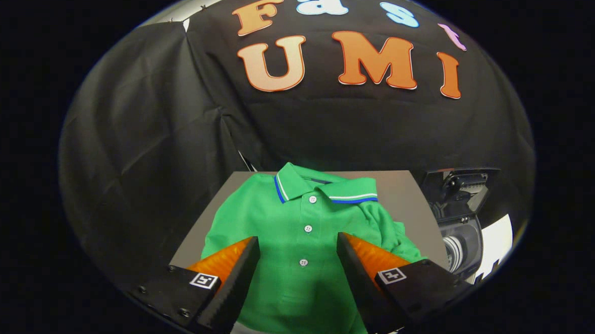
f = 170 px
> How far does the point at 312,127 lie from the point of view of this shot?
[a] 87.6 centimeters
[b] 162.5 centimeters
[a]
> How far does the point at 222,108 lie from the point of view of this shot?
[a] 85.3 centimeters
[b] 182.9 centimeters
[a]
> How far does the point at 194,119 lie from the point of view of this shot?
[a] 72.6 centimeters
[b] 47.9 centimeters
[a]
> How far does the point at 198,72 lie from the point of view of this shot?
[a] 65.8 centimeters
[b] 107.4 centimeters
[a]
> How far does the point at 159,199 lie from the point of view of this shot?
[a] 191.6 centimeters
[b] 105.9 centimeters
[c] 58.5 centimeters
[c]
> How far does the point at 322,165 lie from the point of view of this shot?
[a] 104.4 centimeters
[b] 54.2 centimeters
[a]
